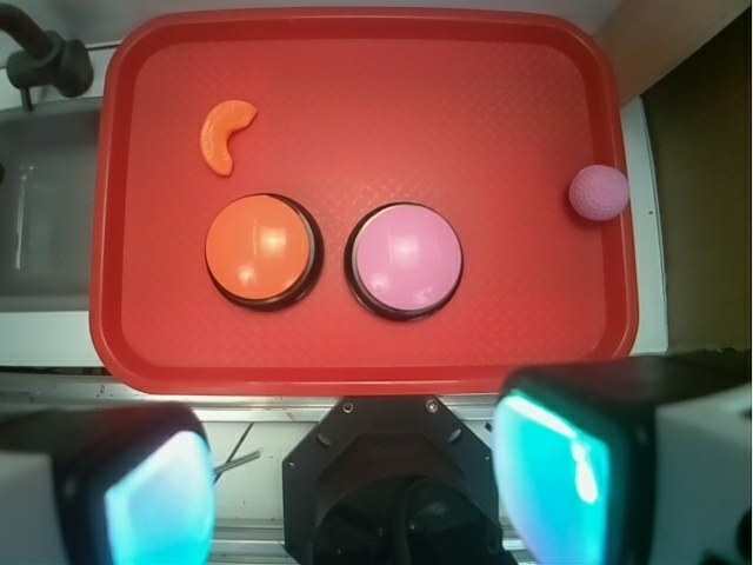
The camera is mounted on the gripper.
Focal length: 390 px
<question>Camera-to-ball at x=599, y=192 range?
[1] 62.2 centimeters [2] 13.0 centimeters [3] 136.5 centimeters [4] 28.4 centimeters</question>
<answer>[4]</answer>
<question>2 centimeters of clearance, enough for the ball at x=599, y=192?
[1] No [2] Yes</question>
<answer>[1]</answer>
